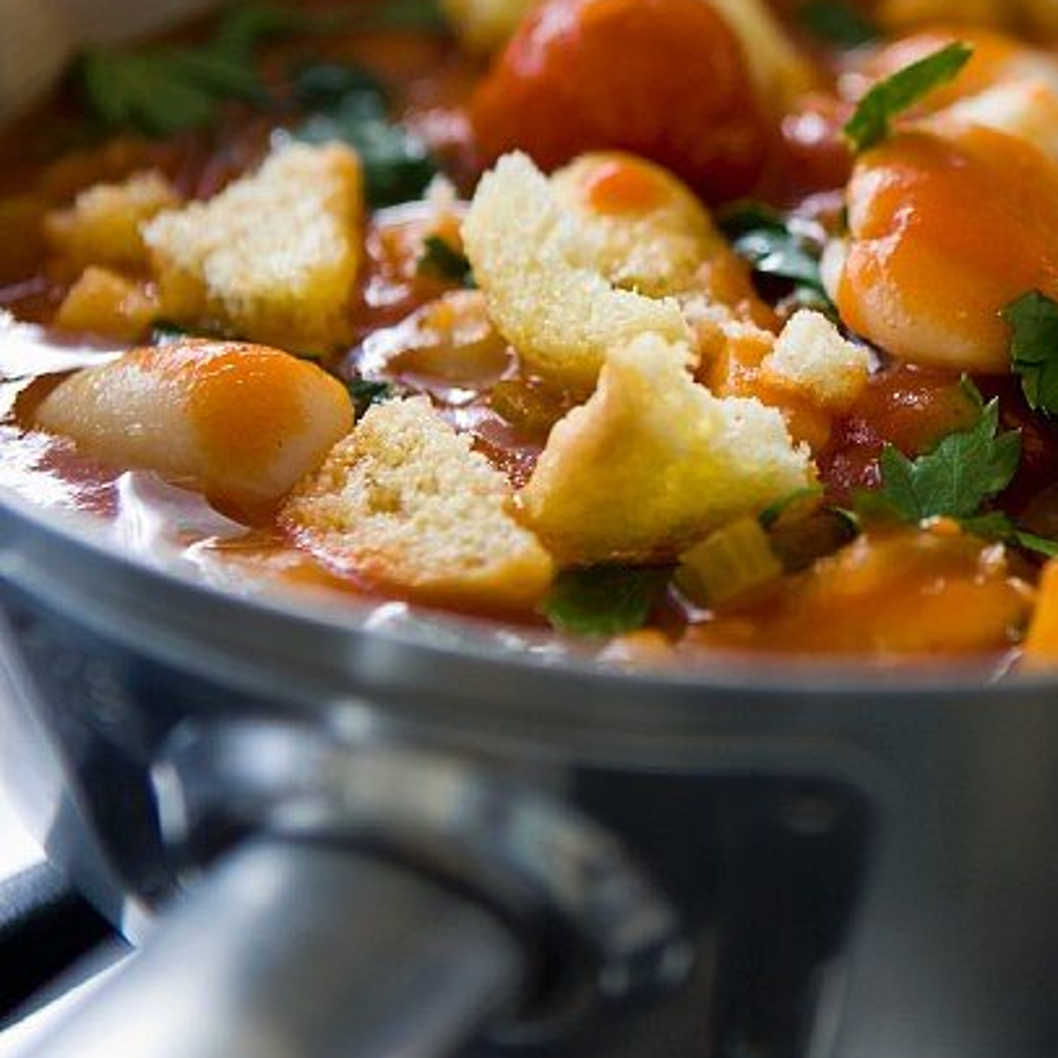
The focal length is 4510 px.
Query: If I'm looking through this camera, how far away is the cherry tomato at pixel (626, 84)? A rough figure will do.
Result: 46 cm
